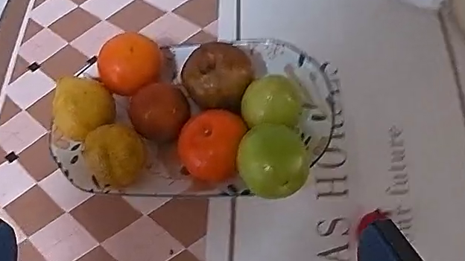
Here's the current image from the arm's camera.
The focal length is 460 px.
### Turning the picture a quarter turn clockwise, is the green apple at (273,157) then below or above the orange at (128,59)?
below

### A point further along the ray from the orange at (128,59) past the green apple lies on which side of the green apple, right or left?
right

